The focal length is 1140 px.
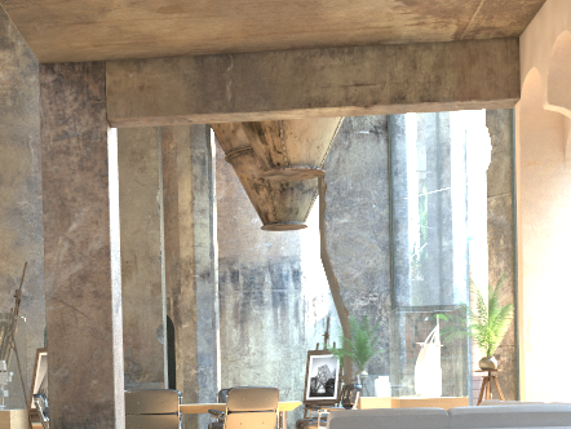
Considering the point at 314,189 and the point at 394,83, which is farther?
the point at 314,189

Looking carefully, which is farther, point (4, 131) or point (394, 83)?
point (4, 131)

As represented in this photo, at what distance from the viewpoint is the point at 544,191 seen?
414 inches

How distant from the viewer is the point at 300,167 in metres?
14.9

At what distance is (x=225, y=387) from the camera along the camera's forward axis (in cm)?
2342

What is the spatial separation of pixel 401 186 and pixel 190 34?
1749 centimetres

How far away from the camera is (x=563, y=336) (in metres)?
10.3

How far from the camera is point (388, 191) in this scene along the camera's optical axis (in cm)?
1701

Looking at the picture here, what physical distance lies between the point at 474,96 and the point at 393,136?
16.8 metres

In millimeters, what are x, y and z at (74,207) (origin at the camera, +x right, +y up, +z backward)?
(-1913, 75, -10364)

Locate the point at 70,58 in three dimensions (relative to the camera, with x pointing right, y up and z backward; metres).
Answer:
(-1.93, 1.38, -10.46)

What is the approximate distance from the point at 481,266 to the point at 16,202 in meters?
12.7

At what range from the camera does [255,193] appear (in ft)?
64.7

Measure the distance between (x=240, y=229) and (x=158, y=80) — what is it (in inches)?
530

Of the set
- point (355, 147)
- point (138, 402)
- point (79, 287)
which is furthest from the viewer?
point (355, 147)

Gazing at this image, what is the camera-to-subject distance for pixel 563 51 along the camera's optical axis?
9539mm

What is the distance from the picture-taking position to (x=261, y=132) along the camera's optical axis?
15.0 meters

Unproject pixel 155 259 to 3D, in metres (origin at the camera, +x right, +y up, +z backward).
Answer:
(-1.96, -0.66, -17.30)

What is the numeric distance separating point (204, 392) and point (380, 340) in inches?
105

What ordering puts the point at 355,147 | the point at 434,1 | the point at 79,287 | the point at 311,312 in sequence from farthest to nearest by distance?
the point at 311,312 → the point at 355,147 → the point at 79,287 → the point at 434,1

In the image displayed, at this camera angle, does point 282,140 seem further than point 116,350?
Yes

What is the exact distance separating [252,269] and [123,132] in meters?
6.89

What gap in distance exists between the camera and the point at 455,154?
2921cm
